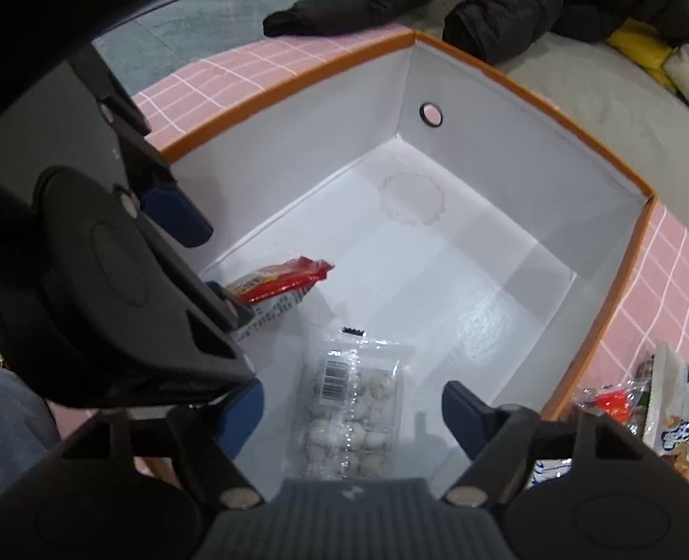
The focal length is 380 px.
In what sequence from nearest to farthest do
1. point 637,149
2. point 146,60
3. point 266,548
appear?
1. point 266,548
2. point 637,149
3. point 146,60

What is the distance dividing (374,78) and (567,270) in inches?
8.58

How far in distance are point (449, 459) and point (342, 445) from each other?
0.229 feet

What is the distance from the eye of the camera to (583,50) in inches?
19.83

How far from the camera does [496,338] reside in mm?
258

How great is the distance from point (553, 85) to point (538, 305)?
37.2cm

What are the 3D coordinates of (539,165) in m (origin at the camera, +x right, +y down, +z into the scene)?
(0.141, -0.085, 0.248)

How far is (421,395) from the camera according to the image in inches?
9.33

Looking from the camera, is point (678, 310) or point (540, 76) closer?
point (678, 310)

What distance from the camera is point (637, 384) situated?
237mm

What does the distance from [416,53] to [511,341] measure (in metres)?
0.231

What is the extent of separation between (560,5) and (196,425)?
0.641 meters

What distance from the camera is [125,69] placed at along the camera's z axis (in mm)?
1131

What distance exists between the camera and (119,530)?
0.137 feet

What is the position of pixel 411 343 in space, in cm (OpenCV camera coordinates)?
(4.4, 4.2, 25.3)

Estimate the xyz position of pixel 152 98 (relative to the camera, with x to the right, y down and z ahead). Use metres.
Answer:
(-0.221, -0.212, 0.373)

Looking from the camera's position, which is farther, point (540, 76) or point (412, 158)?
point (540, 76)

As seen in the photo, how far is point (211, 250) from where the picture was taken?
0.264 m

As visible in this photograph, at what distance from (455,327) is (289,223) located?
0.146 m

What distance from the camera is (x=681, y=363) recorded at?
21.0 centimetres

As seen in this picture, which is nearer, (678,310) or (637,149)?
(678,310)

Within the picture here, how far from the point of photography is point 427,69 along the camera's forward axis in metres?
0.269

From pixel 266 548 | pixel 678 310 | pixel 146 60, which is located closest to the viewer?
pixel 266 548
